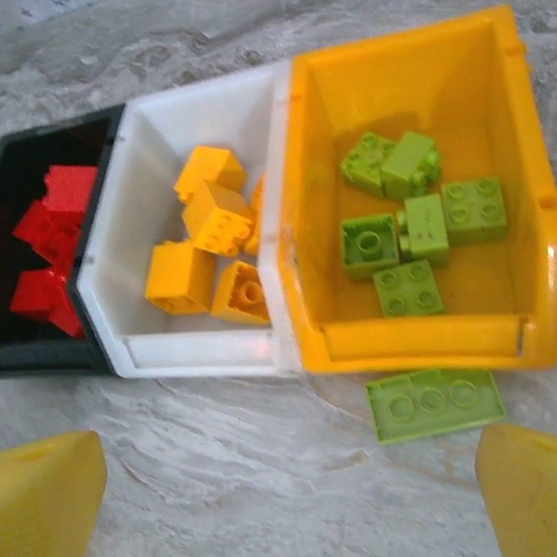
**Question:** If this photo were rotated 90 degrees counterclockwise, would the orange bin at pixel <422, 339> end up nearer the bottom or top?
**Answer:** top

**Question:** If a left-to-right scan line sweeps across the photo, does it pass the gripper before or after the flat lime lego at pixel <435, 404>?
**Answer:** before

**Question:** If someone blew on the orange bin at pixel <422, 339> from the side facing the middle of the photo, which way would it drift in the image, left or right?
**Answer:** right

**Question:** Answer true or false: in the wrist camera view, the gripper is to the right of the flat lime lego at pixel <435, 404>.
**Answer:** false

